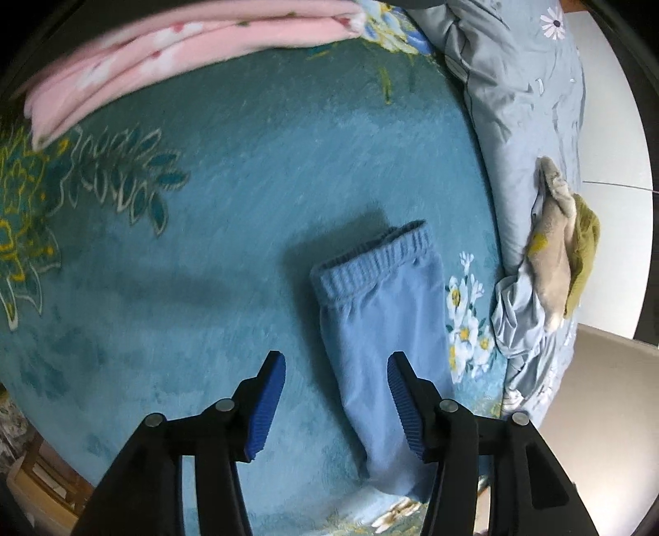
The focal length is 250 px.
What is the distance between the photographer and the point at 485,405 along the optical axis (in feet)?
1.31

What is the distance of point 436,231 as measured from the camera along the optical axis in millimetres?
222

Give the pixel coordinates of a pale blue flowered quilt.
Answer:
(523, 103)

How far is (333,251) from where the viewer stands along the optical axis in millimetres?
174

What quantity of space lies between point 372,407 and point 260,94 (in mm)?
260

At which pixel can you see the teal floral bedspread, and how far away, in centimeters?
(206, 256), 13.4 centimeters

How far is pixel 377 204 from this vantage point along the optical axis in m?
0.18

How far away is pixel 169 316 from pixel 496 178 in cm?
35.0

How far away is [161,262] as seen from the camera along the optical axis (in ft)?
0.40

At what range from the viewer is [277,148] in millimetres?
142

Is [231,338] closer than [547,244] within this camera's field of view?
Yes

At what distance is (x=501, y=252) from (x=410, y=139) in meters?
0.21

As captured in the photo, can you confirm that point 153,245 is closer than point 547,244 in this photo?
Yes

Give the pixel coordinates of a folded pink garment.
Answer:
(165, 62)

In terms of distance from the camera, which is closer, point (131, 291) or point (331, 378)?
point (131, 291)

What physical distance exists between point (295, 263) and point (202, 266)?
0.06 meters

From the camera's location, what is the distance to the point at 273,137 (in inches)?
5.48

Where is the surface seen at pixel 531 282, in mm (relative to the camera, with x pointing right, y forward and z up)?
(302, 300, 6)

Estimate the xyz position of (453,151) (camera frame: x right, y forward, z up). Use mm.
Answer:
(127, 218, 142)

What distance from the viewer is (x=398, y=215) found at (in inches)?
7.76
